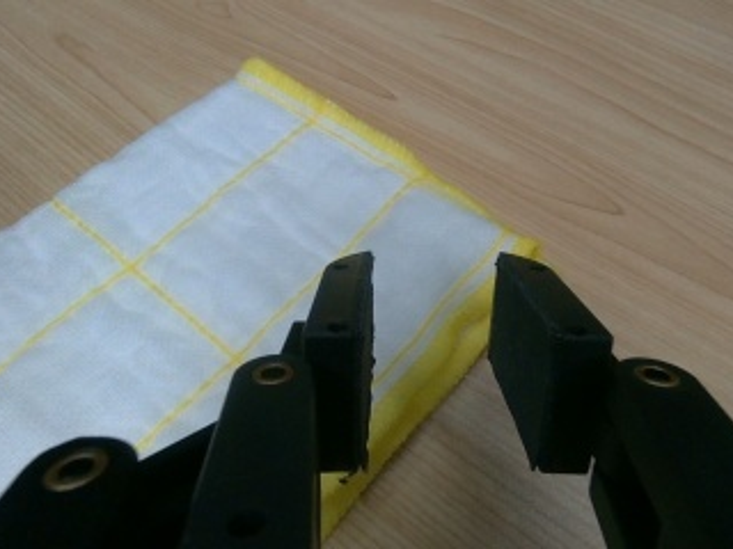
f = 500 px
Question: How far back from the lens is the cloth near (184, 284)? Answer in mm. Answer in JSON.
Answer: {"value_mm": 160}

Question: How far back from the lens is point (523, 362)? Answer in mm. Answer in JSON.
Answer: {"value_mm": 85}

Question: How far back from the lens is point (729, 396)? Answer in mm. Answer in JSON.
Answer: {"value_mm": 139}

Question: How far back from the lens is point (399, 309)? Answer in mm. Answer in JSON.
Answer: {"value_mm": 153}

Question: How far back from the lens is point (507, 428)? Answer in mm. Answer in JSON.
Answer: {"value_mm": 136}

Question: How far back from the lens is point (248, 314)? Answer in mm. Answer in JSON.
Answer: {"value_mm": 154}

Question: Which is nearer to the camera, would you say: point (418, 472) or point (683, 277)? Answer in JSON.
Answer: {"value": "point (418, 472)"}

